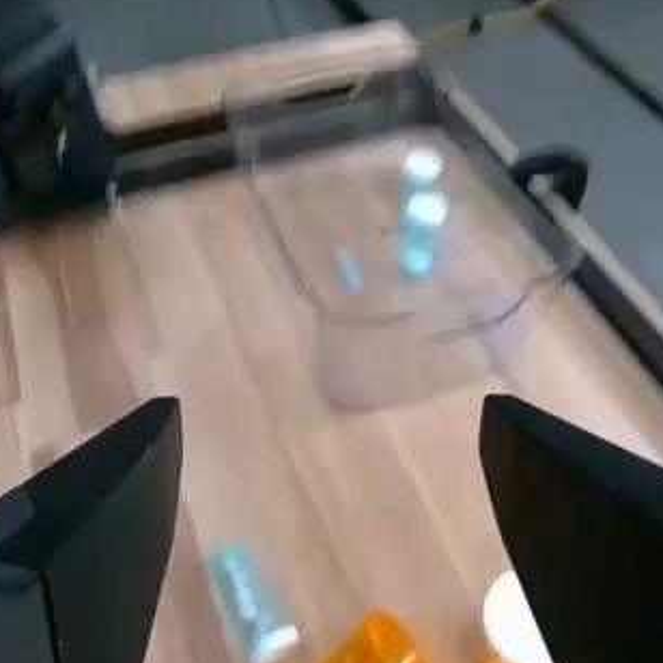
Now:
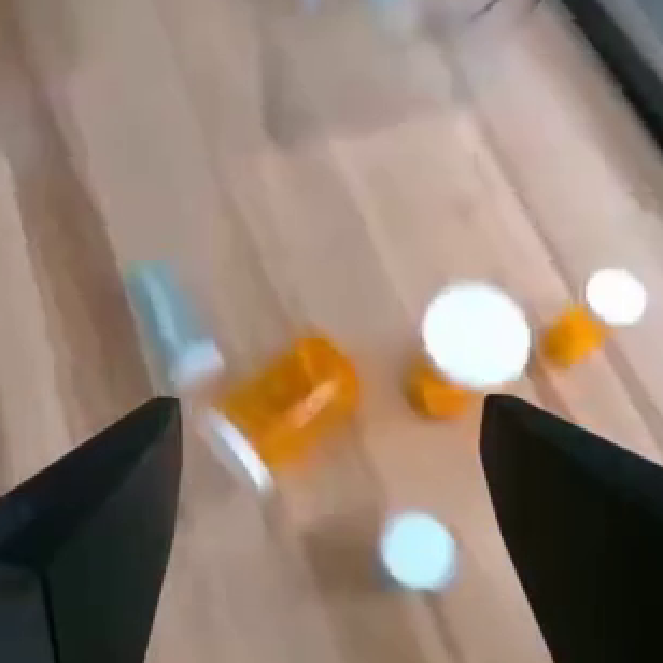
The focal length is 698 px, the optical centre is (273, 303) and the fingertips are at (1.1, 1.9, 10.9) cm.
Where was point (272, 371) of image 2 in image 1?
[344, 649]
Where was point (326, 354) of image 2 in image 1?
[393, 632]
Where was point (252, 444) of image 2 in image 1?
out of view
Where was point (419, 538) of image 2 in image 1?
out of view
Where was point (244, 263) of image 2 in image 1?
[312, 539]
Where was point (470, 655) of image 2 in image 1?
out of view
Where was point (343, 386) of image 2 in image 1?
out of view
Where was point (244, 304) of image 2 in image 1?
[315, 580]
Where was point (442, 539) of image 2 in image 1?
out of view
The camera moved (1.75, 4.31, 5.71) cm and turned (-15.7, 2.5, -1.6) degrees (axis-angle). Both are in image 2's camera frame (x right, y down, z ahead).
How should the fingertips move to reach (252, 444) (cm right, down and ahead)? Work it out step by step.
In image 1: out of view, so can't triangulate
Depth by eye ≈ 30.7 cm
Right of the camera = (x - centre x) × depth / focal length = (252 - 273) × 30.7 / 698 = -0.9 cm
Down from the camera = (y - centre y) × depth / focal length = (444 - 303) × 30.7 / 698 = 6.2 cm
Offset = (right, down, depth) - fingertips = (-0.9, 6.2, 30.7) - (1.1, 1.9, 10.9) = (-2.0, 4.3, 19.8) cm
Between the fingers? no
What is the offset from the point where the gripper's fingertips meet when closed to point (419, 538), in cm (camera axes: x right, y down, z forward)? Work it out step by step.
In image 1: out of view, so can't triangulate
Depth by eye ≈ 25.7 cm
Right of the camera = (x - centre x) × depth / focal length = (419 - 273) × 25.7 / 698 = 5.4 cm
Down from the camera = (y - centre y) × depth / focal length = (538 - 303) × 25.7 / 698 = 8.7 cm
Offset = (right, down, depth) - fingertips = (5.4, 8.7, 25.7) - (1.1, 1.9, 10.9) = (4.3, 6.8, 14.8) cm
Between the fingers? no
